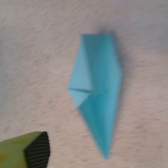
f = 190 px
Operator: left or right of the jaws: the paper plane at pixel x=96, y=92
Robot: left
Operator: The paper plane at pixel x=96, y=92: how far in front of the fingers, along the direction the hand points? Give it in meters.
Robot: 0.183 m
